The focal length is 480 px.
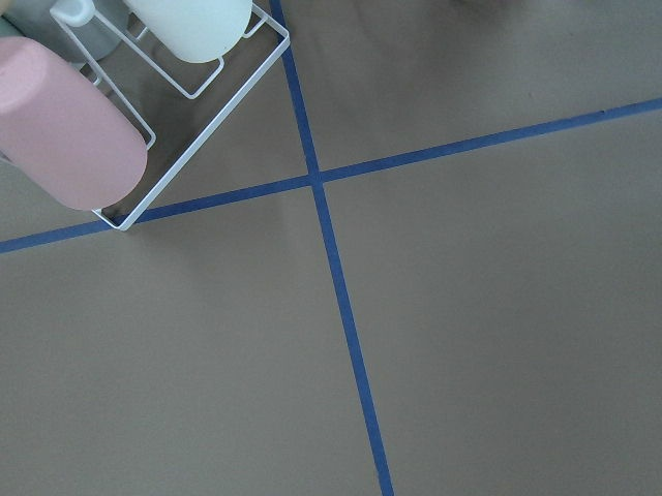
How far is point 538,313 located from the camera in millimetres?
411

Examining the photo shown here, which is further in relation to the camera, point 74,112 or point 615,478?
point 615,478

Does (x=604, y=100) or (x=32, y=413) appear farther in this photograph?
(x=604, y=100)

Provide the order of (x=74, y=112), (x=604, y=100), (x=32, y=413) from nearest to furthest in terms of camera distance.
(x=74, y=112) → (x=32, y=413) → (x=604, y=100)

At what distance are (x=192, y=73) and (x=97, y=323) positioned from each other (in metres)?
0.231

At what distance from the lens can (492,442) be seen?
15.73 inches

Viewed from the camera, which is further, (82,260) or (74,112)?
(82,260)

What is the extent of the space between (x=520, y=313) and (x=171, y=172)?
0.321m

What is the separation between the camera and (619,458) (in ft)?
1.312

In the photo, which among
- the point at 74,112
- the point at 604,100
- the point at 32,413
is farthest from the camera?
the point at 604,100

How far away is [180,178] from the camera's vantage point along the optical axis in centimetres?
41.8

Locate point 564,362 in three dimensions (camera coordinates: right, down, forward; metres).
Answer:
(0.197, 0.094, 0.407)

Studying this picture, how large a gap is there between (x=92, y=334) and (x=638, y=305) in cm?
46.5

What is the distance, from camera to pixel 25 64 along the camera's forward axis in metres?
0.261

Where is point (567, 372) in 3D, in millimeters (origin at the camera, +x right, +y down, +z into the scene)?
(199, 103, 406)

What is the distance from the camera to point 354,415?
40.0 centimetres

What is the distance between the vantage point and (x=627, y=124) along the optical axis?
0.429 m

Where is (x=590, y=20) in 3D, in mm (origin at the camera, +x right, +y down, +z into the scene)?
(237, -212, 439)

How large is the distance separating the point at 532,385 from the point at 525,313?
6.1 cm

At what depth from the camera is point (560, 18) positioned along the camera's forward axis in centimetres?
43.8

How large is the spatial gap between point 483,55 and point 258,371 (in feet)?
1.124

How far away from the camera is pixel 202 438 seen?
0.396m

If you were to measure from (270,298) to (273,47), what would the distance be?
22.4cm
